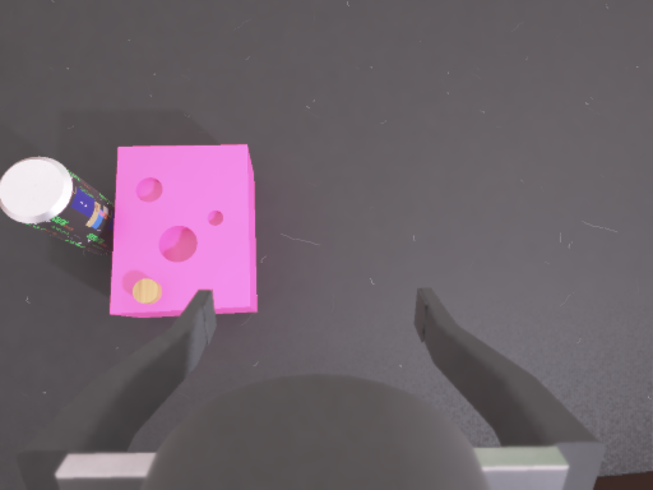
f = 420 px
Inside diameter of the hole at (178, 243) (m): 0.033
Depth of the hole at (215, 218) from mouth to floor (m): 0.008
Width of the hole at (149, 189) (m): 0.023
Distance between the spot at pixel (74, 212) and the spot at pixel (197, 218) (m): 0.094
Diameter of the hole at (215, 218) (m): 0.014
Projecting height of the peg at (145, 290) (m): 0.011
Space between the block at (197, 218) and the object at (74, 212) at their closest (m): 0.010
